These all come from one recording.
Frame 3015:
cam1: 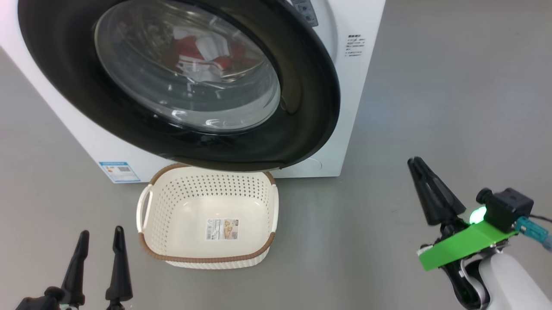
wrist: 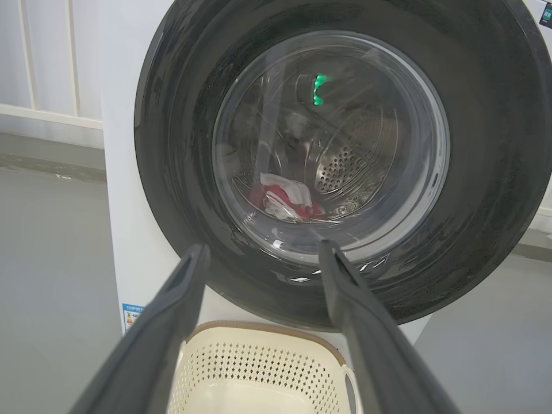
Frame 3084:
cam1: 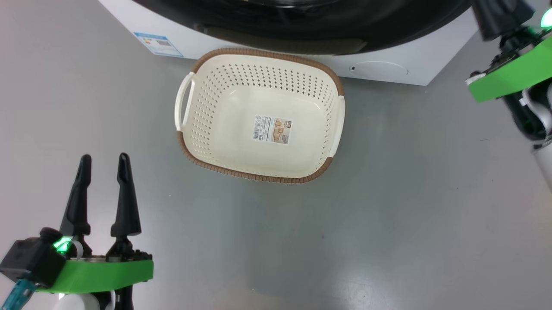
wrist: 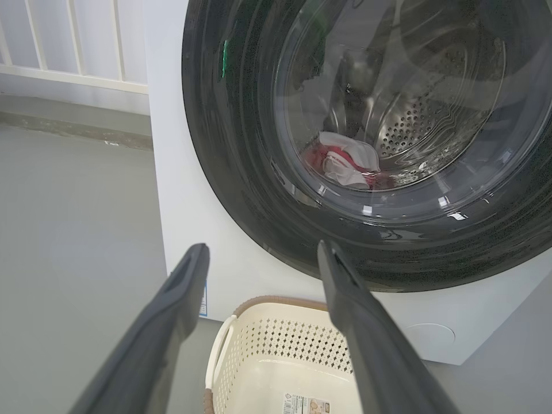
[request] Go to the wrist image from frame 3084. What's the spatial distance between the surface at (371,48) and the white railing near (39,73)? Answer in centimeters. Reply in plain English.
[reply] Estimated: 122.6 cm.
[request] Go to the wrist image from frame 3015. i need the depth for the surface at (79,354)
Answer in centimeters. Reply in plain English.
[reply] About 51.4 cm from the camera.
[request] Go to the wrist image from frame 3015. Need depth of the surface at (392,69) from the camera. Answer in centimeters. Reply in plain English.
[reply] Depth: 31.9 cm.
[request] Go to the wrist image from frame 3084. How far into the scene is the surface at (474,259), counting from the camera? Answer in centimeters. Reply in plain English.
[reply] About 33.0 cm.
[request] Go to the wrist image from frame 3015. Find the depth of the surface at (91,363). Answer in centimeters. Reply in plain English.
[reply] It's 50.2 cm away.
